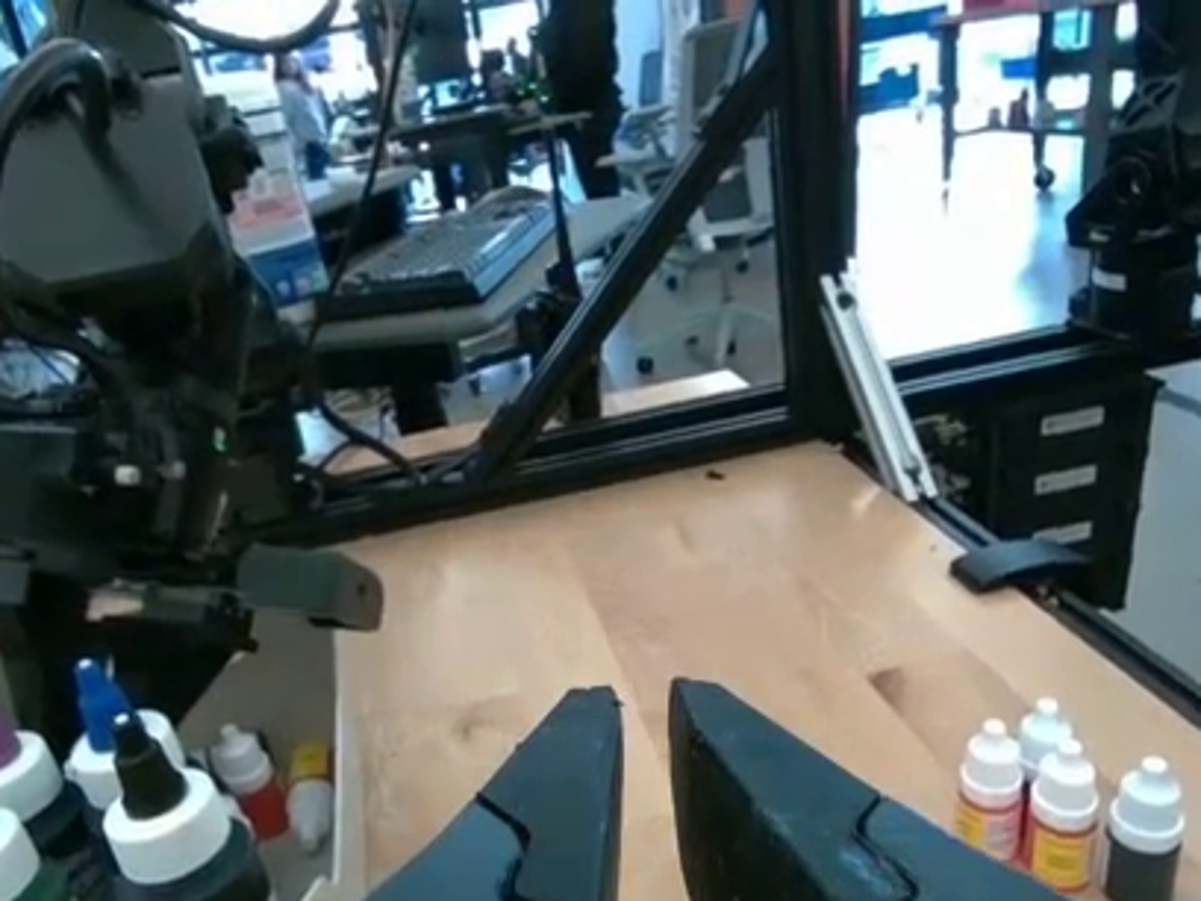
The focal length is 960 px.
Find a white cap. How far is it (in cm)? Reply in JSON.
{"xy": [1143, 814], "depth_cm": 26.2}
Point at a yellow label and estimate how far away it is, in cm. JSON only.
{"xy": [1064, 849], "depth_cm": 28.1}
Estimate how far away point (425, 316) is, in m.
0.831
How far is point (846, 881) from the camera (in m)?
0.062
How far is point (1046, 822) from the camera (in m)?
0.279
